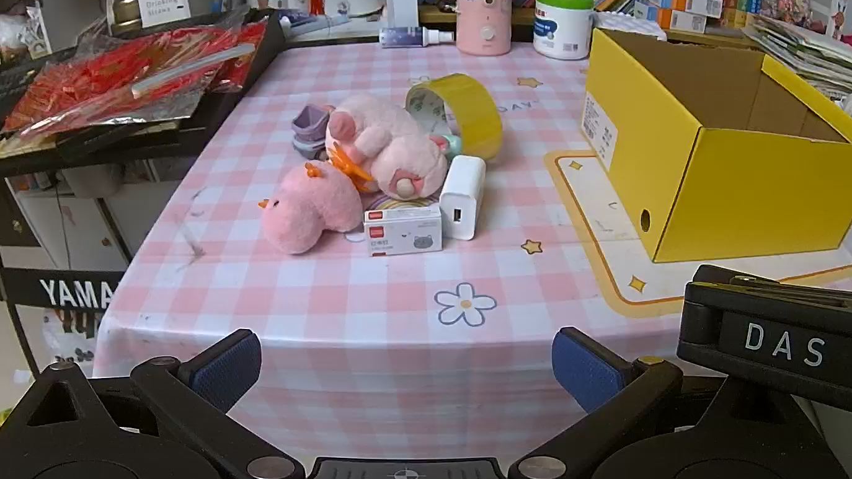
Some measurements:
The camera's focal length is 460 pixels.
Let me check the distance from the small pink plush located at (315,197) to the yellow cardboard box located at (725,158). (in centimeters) Best guess: 29.1 centimeters.
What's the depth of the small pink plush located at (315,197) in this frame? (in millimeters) Around 334 millimeters.
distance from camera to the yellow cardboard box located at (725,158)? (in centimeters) Depth: 25.5 centimeters.
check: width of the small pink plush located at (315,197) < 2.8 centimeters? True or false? False.
